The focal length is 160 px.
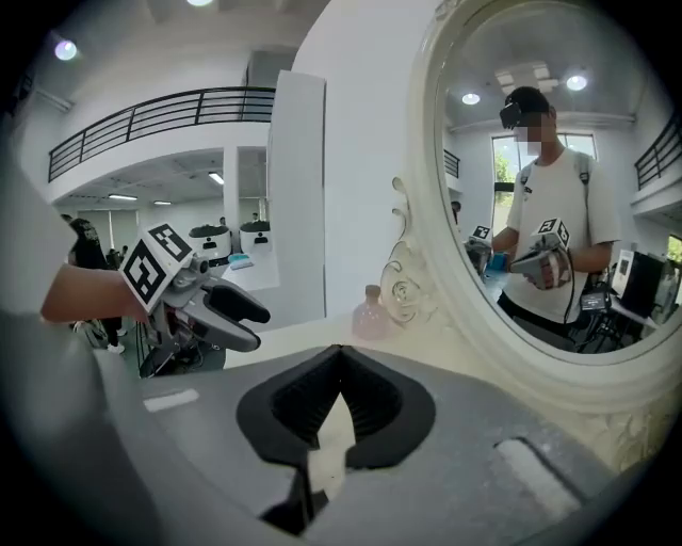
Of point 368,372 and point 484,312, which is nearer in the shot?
point 368,372

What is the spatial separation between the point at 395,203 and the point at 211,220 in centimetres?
367.3

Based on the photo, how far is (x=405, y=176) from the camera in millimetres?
263

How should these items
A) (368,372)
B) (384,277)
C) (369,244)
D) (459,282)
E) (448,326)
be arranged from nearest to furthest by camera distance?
(368,372) < (459,282) < (448,326) < (384,277) < (369,244)

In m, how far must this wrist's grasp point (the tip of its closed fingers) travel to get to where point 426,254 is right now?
0.225

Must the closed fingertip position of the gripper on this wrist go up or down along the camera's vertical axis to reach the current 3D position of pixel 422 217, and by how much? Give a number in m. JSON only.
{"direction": "up", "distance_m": 0.141}

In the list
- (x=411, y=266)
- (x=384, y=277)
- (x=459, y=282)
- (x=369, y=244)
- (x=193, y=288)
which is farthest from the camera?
(x=369, y=244)

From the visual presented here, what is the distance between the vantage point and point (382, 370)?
0.245 feet

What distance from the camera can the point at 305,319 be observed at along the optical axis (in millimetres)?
925

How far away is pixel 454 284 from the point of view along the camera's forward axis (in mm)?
214

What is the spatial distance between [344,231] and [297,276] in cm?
36.9

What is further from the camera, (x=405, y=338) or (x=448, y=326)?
(x=405, y=338)

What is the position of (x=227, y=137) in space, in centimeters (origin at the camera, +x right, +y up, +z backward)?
(-181.6, 210.4, -180.3)

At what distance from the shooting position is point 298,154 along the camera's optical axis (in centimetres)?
65.5

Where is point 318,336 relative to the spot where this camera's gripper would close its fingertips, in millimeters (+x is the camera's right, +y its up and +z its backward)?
(-62, -144, -341)

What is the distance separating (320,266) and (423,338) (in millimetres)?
670

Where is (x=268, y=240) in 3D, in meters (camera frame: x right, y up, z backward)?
(-0.856, 0.333, -1.761)

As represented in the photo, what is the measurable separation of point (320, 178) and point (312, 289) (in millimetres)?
591

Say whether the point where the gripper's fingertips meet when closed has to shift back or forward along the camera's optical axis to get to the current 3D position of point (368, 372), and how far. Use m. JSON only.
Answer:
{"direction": "back", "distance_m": 0.029}

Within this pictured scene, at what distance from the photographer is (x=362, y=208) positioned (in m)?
0.487

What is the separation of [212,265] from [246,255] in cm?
71.6

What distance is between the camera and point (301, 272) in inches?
32.83

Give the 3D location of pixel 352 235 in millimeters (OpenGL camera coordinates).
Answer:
(39, 124, -578)

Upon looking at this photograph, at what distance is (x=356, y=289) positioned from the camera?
1.971 feet

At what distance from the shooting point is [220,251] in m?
1.582

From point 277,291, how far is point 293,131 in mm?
799
